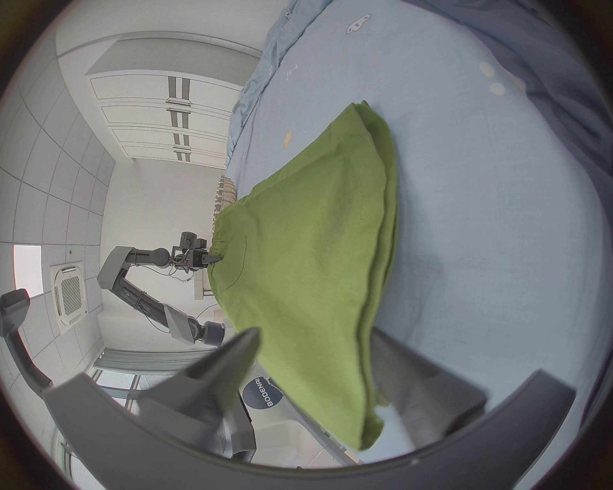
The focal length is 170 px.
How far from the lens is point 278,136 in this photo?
0.30 m

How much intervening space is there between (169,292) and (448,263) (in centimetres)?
387.5

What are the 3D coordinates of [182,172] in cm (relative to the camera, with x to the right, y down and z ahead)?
(-200.9, -119.2, 217.4)

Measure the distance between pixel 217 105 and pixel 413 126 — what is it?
5.722 ft

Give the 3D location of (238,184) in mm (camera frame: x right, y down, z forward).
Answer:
(-270, -246, 618)

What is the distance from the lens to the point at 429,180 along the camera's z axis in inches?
3.30

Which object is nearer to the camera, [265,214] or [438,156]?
[438,156]

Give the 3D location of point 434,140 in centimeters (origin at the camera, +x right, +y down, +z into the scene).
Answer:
(8.3, -6.7, 7.8)

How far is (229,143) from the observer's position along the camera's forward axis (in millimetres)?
992

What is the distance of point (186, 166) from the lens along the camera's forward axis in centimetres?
214.5

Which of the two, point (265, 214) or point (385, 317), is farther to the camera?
point (265, 214)

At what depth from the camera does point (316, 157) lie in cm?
15.9

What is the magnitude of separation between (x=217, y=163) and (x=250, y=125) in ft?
6.43

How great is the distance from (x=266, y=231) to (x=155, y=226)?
3009 mm

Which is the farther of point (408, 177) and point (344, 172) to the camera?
point (344, 172)

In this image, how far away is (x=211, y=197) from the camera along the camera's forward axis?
8.704ft

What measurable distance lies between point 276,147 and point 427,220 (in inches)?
12.56

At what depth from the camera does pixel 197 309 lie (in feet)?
9.85

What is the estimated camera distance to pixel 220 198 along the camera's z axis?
0.55m

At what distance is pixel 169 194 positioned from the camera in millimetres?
2165

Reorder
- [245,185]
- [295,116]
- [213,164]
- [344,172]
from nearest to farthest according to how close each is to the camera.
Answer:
1. [344,172]
2. [295,116]
3. [245,185]
4. [213,164]

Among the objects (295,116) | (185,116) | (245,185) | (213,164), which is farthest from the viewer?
(213,164)

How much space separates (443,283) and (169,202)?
127.24 inches
